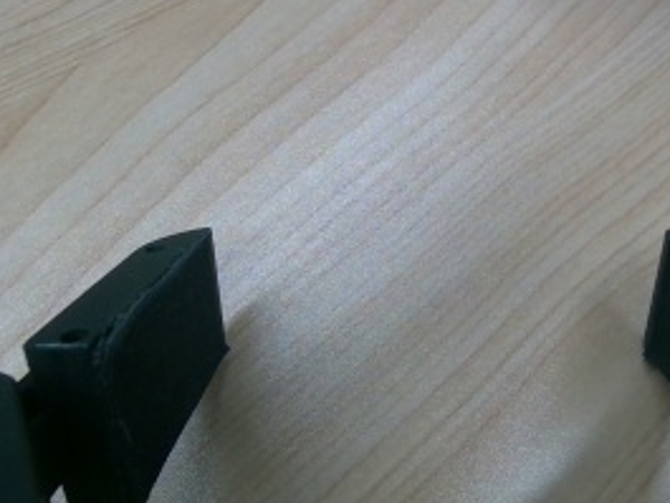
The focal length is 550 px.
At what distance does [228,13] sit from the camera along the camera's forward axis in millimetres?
143

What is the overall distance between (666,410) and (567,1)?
0.339 ft

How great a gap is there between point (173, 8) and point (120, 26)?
0.045ft

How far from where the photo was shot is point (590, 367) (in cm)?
9.4

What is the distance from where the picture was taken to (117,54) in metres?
0.140

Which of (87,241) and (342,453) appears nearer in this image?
(342,453)

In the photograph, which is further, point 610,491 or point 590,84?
point 590,84

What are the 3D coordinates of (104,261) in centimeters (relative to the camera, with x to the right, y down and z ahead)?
(-4.5, 0.2, 11.4)

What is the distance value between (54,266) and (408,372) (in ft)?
0.239

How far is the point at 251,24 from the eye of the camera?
0.141m

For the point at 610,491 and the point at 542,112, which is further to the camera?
the point at 542,112

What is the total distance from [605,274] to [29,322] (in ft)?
0.363

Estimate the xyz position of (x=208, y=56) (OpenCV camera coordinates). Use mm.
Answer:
(-30, -47, 137)

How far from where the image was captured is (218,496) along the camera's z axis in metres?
0.092

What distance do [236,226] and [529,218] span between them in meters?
0.060

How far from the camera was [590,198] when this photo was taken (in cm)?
11.0

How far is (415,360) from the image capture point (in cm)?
9.8

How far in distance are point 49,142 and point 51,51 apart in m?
0.028

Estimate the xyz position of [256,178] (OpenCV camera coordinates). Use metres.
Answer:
(-0.016, -0.016, 0.119)

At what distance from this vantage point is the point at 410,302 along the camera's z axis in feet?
0.339

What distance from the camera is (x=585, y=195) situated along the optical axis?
4.33 inches
